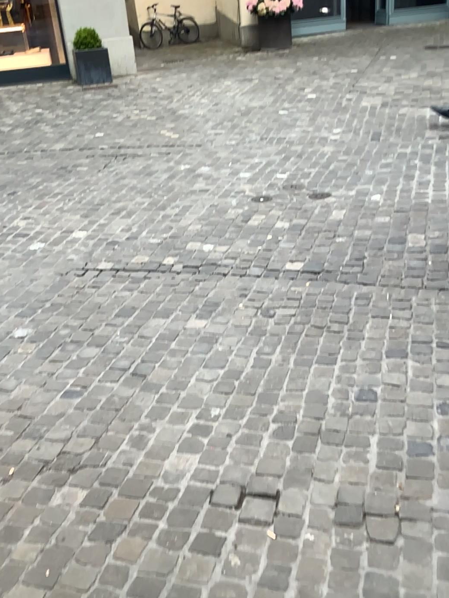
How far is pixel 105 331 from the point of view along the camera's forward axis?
11.2ft

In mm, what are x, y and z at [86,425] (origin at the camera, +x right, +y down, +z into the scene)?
(-539, 496, 2673)

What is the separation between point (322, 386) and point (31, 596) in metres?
1.38

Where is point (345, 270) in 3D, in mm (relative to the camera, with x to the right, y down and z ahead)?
(686, -161, 3877)

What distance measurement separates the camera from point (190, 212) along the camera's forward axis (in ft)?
16.1

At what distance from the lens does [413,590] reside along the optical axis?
1837 mm

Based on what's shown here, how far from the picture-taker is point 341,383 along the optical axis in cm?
280

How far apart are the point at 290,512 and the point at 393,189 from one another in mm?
3291

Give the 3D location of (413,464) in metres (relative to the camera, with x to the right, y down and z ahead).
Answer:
(0.64, 0.56, 2.31)

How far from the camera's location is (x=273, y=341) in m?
3.18

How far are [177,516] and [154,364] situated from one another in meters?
1.00

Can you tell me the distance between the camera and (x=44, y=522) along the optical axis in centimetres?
219

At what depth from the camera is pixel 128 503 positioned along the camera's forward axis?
225 centimetres

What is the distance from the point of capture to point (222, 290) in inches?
149

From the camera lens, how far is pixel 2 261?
4.47m

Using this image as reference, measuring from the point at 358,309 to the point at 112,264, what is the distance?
1603mm

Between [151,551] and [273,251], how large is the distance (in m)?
2.46
